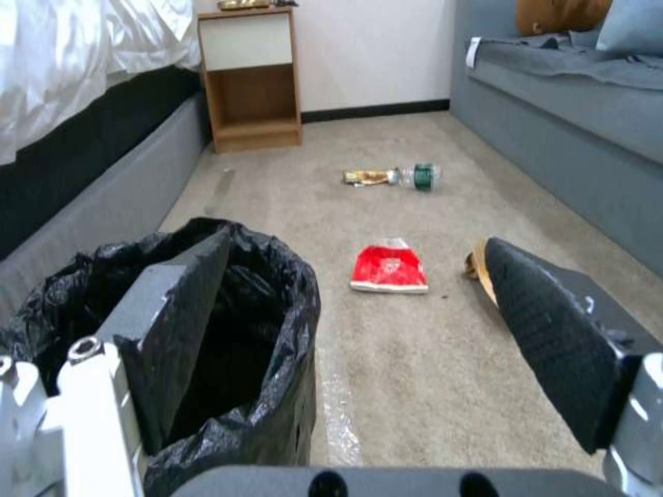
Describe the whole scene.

A beige floor runs between a bed with white bedding on the left and a grey-blue sofa on the right, with a small wooden cabinet at the back. A clear plastic bottle, a red and white wrapper and other litter lie on the floor. Dark gripper fingers reach in from both sides, and a bin with a black liner stands at the lower left.

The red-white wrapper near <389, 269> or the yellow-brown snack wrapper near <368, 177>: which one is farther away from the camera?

yellow-brown snack wrapper

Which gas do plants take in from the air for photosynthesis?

Carbon dioxide

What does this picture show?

A gripper's view of a bedroom floor with a few pieces of litter on it and a bin lined with a black bag.

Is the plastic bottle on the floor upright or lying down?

Lying on its side

